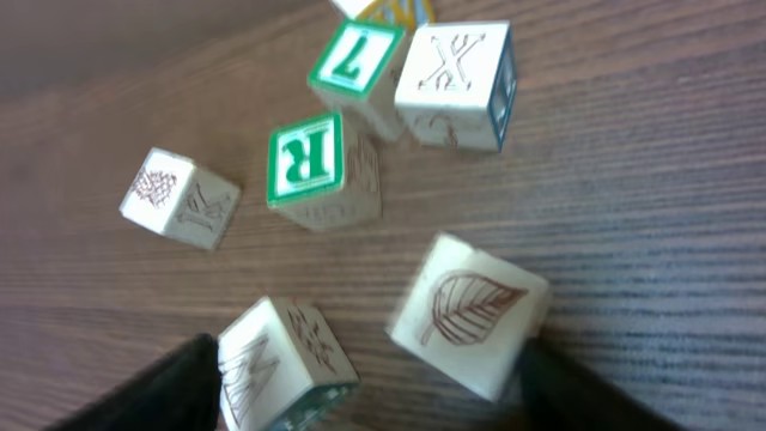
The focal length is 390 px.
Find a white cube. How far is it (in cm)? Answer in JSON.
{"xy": [180, 201], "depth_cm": 15.1}
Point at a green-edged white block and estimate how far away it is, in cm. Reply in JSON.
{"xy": [323, 192], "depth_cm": 12.2}
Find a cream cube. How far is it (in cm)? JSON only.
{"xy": [469, 315], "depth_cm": 9.0}
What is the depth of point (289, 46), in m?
0.20
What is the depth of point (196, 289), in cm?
16.9
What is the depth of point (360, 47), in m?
0.13
